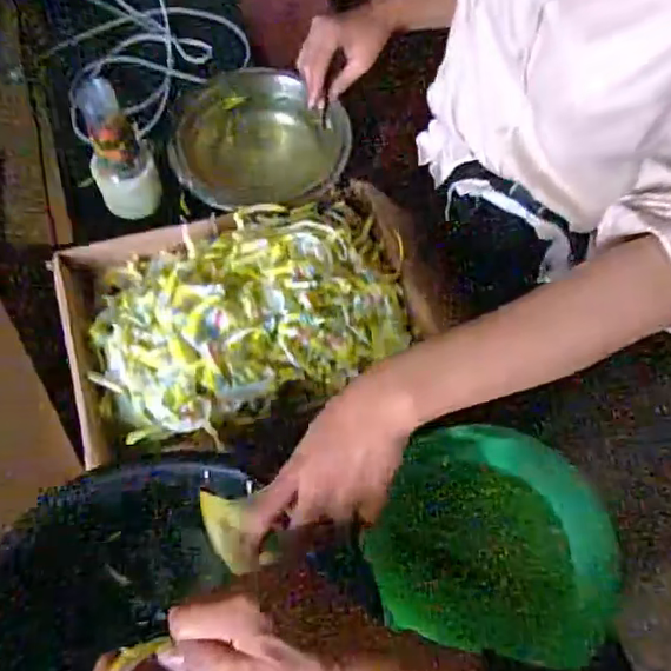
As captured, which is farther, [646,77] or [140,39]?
[140,39]

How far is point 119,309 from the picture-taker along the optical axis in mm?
692

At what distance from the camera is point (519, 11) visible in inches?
22.87

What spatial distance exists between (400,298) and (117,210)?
386 mm

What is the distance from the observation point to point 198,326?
62.7 cm

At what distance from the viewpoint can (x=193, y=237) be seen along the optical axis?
0.72 metres

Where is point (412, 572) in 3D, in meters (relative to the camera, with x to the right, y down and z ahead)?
(0.043, 0.134, 0.394)

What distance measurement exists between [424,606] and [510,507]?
76 mm

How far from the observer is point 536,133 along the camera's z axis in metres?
0.62

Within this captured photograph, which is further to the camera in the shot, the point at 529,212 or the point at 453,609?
the point at 529,212

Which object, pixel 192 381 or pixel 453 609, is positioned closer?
pixel 453 609

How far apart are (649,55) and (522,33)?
0.12 meters

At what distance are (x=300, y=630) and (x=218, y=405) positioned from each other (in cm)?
29.7

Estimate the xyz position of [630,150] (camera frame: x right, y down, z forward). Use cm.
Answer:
(23.9, -15.1, 55.6)

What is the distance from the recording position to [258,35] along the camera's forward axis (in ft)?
3.83

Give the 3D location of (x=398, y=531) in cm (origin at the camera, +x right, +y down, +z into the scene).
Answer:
(3.6, 11.3, 40.0)

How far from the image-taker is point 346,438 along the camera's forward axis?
420 millimetres

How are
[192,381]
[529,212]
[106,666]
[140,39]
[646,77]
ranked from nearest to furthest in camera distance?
[106,666] < [646,77] < [192,381] < [529,212] < [140,39]

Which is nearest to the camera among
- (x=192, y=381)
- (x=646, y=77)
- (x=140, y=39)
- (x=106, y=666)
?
(x=106, y=666)

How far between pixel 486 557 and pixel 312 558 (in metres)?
0.10

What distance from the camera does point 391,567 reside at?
393 mm

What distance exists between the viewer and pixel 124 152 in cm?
80.0

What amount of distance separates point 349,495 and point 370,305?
0.30m
